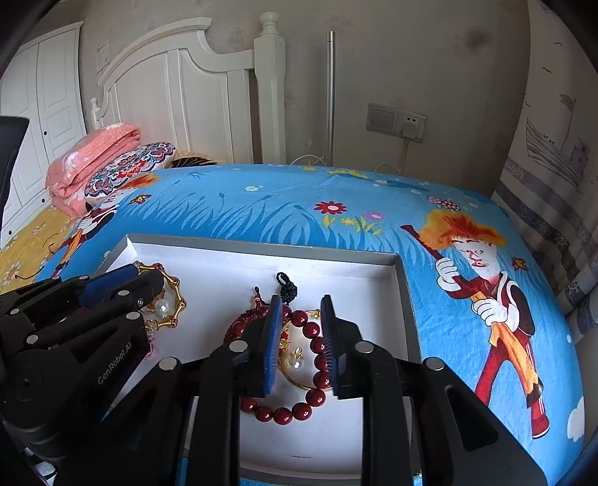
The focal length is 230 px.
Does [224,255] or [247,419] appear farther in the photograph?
[224,255]

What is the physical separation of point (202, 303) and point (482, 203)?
488 millimetres

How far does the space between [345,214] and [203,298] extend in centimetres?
20.0

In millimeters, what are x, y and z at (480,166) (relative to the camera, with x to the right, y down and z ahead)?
(560, -252, 526)

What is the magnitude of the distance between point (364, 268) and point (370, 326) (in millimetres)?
52

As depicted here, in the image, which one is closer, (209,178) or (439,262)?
(439,262)

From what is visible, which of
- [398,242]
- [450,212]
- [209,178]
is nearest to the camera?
[398,242]

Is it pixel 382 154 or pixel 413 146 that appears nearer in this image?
pixel 413 146

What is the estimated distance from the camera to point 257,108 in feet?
2.181

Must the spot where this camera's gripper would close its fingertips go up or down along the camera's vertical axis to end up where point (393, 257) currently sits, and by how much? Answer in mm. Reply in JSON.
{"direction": "up", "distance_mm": 28}

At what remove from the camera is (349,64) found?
504 mm

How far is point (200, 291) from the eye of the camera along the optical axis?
0.629 ft

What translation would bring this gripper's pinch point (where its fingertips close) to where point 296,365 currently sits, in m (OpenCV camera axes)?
(-0.004, 0.042, 0.010)

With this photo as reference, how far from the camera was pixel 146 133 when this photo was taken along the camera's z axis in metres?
0.877

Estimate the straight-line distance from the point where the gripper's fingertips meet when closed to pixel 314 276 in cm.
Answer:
7.6

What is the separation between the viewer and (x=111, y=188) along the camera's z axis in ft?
1.675

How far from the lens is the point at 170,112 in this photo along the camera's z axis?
76.4 cm

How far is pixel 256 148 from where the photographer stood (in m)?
0.760

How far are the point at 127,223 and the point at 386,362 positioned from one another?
0.381 m

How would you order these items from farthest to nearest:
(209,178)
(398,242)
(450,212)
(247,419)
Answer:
(209,178) → (450,212) → (398,242) → (247,419)

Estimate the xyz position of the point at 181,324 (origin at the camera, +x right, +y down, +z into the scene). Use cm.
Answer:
(-10.0, 6.5, 16.8)

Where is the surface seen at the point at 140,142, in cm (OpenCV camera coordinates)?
(-86.9, -56.4, 93.1)

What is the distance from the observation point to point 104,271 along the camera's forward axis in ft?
0.594

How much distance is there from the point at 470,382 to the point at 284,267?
0.194 meters

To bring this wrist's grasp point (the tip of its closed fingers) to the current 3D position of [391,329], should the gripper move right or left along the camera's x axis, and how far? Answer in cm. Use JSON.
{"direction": "right", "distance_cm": 7.0}

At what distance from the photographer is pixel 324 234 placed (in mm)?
261

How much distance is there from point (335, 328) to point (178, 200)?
13.30 inches
